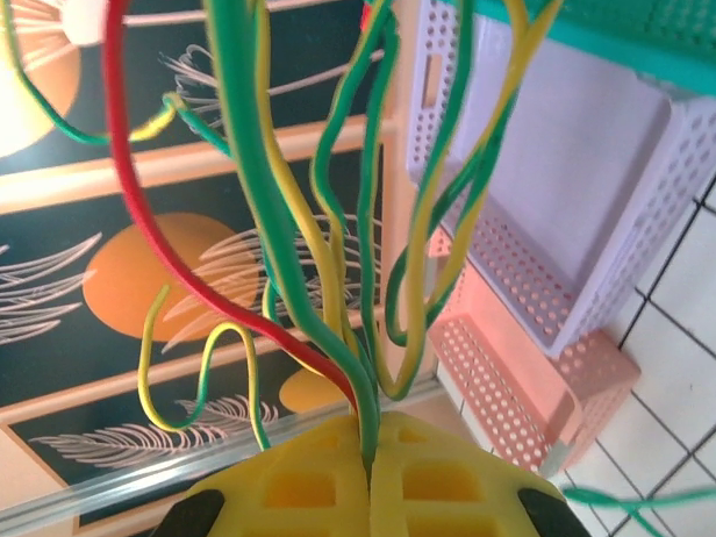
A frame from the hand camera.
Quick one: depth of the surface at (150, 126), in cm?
That's 48.2 cm.
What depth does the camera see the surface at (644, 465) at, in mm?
Close to 453 mm.
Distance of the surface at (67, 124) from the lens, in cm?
The depth is 46.6 cm.
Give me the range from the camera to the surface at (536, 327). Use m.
That's 0.445 m.
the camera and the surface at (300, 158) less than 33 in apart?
yes
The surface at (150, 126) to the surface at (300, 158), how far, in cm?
They're about 17.7 cm apart.
